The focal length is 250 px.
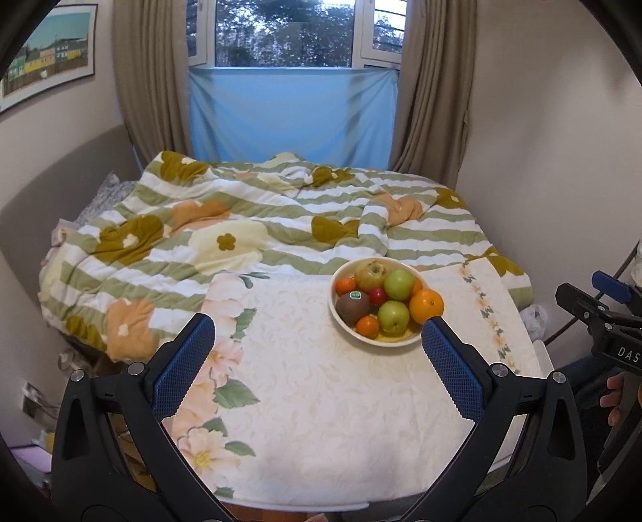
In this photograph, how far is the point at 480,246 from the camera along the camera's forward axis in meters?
0.852

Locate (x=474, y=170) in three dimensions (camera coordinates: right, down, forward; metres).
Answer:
(0.894, -0.430, 1.173)

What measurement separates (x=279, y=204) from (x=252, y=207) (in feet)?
0.371

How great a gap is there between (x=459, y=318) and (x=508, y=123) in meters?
1.057

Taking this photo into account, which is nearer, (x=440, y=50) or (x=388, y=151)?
(x=440, y=50)

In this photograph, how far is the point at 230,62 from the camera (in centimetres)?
113.8

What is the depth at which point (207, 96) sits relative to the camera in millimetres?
1244

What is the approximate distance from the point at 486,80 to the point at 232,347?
1.595m

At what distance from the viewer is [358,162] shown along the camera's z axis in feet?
5.271

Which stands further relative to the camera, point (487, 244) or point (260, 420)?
point (487, 244)

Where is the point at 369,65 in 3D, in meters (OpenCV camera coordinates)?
(0.306, -1.100, 1.193)

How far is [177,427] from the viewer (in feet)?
0.784

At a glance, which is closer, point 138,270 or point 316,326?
point 316,326

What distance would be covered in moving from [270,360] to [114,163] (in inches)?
58.57

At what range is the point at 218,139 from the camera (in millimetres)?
1436

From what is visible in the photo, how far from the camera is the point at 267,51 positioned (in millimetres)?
1122

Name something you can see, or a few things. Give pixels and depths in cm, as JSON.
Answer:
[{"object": "brown kiwi", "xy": [352, 307], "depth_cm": 38.5}, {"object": "cream bowl", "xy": [344, 326], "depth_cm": 36.7}, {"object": "small red fruit", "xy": [377, 296], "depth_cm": 39.4}, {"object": "yellowish pear", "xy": [371, 274], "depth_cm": 42.1}, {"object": "green striped flowered quilt", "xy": [249, 225], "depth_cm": 84.1}, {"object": "floral cloth", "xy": [321, 402], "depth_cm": 30.1}]

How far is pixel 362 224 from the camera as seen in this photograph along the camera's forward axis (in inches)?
34.47
